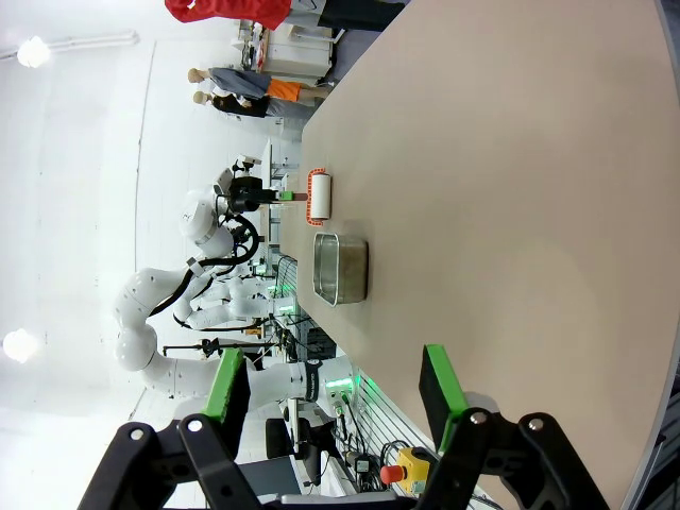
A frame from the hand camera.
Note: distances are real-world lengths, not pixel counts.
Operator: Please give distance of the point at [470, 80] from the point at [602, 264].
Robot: That's roughly 0.243 meters.
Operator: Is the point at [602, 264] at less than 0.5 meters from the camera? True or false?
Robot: true
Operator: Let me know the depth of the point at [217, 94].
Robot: The depth is 3.832 meters.
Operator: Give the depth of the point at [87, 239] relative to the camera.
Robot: 3.630 meters or so.
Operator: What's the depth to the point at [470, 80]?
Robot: Its depth is about 0.362 meters.
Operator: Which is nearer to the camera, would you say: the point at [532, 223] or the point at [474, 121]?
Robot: The point at [532, 223] sits closer.
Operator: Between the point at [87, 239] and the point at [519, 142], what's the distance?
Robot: About 4.446 meters apart.
